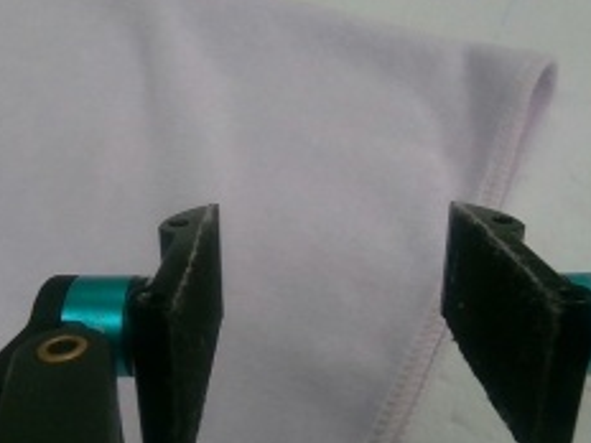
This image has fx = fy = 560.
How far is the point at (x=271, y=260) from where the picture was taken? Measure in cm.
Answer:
18.4 cm
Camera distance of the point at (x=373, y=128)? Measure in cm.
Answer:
21.1 cm
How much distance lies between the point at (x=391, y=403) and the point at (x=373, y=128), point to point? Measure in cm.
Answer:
10.3 cm
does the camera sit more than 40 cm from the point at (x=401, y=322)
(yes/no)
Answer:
no
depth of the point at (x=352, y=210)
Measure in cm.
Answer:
19.2 cm
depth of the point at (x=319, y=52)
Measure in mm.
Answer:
238 mm
